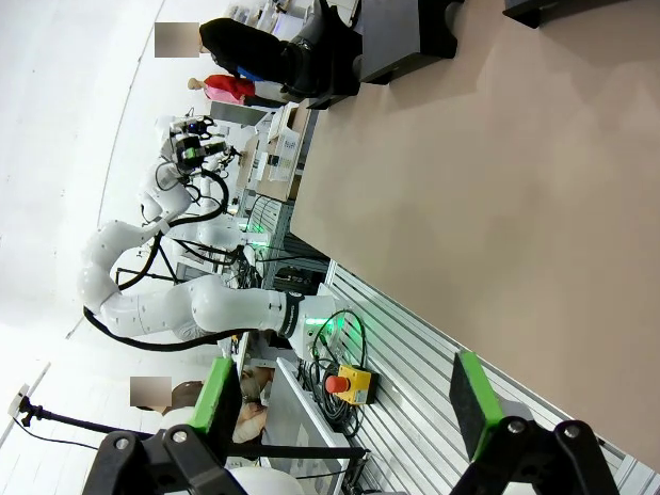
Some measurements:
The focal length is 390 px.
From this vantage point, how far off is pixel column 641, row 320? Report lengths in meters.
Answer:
0.221 meters
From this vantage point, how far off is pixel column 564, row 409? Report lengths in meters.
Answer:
0.266 meters
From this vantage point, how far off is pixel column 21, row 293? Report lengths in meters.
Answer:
3.902 meters
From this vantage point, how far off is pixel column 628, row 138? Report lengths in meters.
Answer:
0.252 meters
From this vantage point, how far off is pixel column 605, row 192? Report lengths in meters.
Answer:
0.273 meters
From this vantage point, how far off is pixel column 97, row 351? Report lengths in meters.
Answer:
3.506 meters
